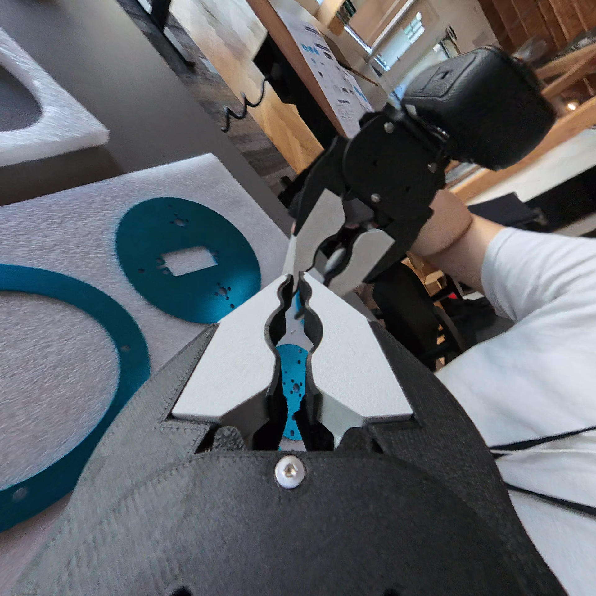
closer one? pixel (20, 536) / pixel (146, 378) Comparing pixel (20, 536) with pixel (146, 378), the nearer to the camera is pixel (20, 536).
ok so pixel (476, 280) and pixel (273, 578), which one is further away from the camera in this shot Of the two, pixel (476, 280) and pixel (273, 578), the farther is pixel (476, 280).
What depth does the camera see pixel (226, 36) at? From the viewpoint of this photo, pixel (226, 36) is 217.8 cm away.
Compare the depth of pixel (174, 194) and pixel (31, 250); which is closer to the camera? Of pixel (174, 194) and pixel (31, 250), the one in front from the camera's view is pixel (31, 250).
